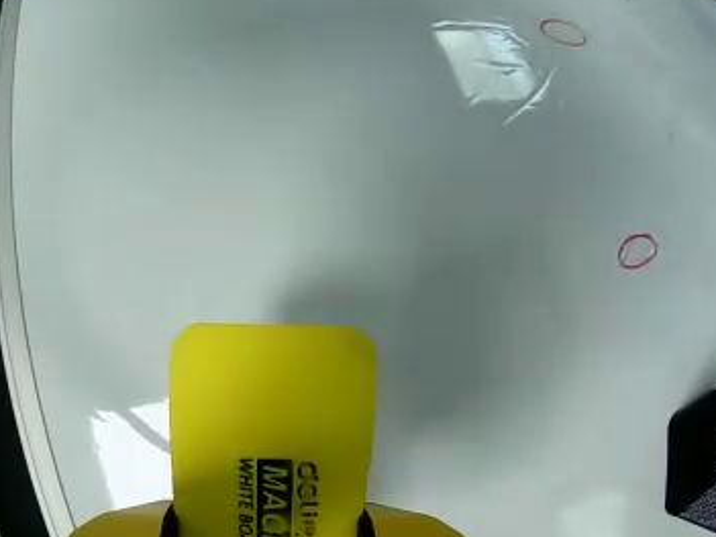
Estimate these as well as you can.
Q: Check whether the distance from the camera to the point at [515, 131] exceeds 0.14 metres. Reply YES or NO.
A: YES.
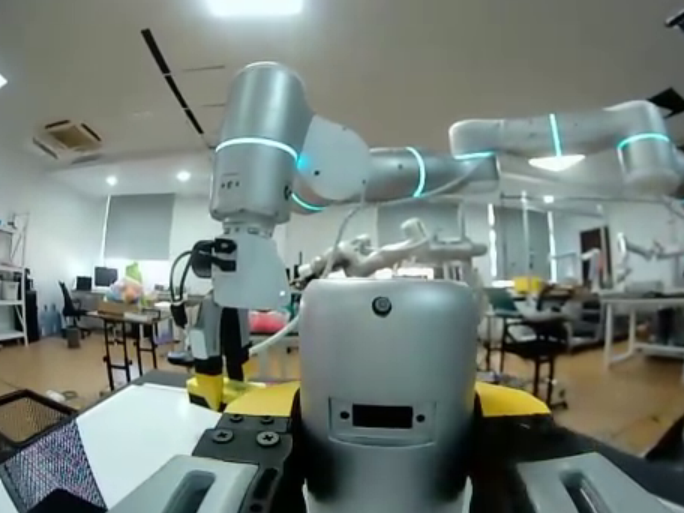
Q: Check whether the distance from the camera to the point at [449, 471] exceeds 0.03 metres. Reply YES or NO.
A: YES.
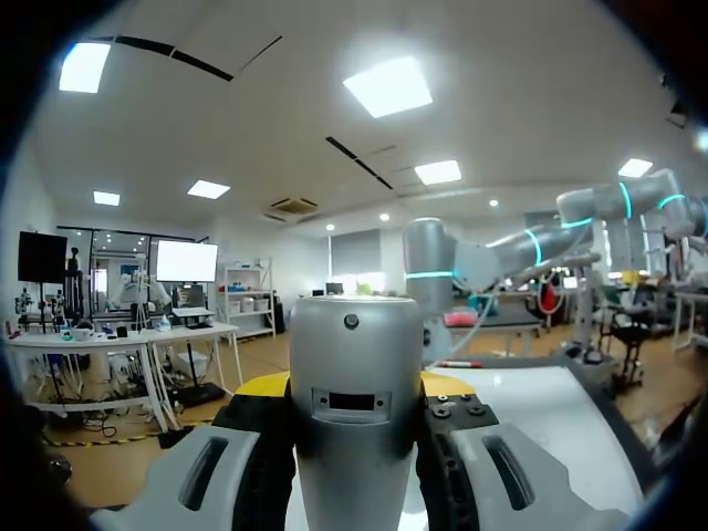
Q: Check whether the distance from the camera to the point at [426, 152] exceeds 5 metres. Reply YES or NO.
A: NO.
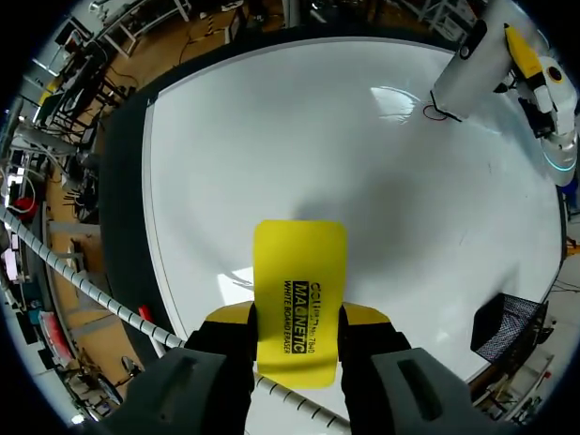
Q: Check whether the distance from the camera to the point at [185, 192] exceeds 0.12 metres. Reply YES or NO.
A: YES.
